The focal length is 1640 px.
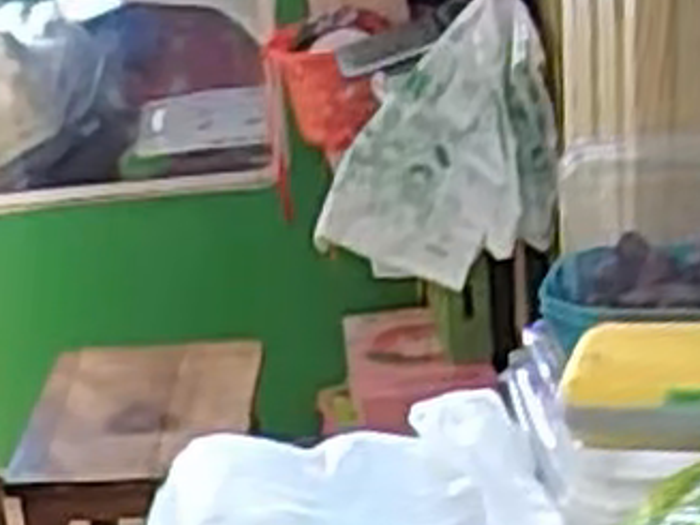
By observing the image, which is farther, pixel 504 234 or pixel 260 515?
pixel 504 234

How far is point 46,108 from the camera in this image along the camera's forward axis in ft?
7.86

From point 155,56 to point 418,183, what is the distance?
83.0 centimetres

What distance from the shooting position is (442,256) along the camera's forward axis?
1.94 metres

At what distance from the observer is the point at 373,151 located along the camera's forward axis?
74.58 inches

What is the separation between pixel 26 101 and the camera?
7.850ft

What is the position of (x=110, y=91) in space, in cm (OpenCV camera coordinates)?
(-38.5, -27.5, 265.1)

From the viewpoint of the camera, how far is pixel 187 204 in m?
2.44

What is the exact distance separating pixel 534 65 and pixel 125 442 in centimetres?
63.6

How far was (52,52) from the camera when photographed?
2.61 m

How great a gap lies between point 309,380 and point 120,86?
58.7cm

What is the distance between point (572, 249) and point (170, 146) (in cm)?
152.0

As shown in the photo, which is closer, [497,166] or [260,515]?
[260,515]

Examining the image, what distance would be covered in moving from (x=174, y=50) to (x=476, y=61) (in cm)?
85.7

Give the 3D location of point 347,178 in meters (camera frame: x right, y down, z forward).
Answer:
(-0.002, -0.096, 1.896)

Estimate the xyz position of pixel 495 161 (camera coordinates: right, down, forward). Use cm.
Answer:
(16.8, -11.6, 189.7)

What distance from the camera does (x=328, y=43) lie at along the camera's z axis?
2228 millimetres

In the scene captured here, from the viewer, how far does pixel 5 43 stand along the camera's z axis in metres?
2.41

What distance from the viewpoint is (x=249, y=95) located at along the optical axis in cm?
252.1

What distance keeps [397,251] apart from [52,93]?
0.87 metres

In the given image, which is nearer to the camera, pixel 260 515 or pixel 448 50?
pixel 260 515
